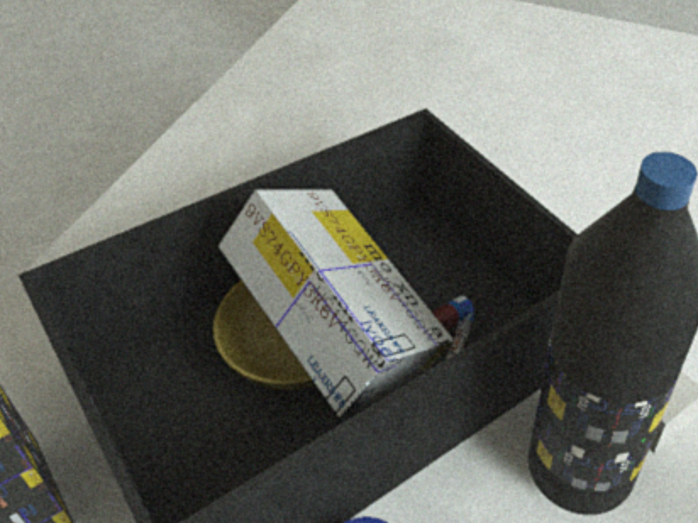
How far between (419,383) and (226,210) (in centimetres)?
25.3

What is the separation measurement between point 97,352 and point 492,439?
0.349 m

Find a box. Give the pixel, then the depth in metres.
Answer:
[332,297], 0.563 metres

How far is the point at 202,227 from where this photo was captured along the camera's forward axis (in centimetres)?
68.4

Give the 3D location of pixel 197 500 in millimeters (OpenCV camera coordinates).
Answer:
(-111, 179, 616)

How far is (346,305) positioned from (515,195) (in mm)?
201

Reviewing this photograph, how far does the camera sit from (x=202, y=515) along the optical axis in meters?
0.482

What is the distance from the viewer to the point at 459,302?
0.684 meters

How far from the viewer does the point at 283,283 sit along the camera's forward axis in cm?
59.4

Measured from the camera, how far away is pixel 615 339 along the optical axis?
1.398 ft

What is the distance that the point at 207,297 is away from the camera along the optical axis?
0.742 metres

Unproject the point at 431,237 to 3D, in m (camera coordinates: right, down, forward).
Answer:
(0.086, -0.024, 0.788)

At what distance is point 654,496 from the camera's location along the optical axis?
584mm

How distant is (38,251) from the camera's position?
206.6 cm

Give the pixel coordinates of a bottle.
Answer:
(619, 339)
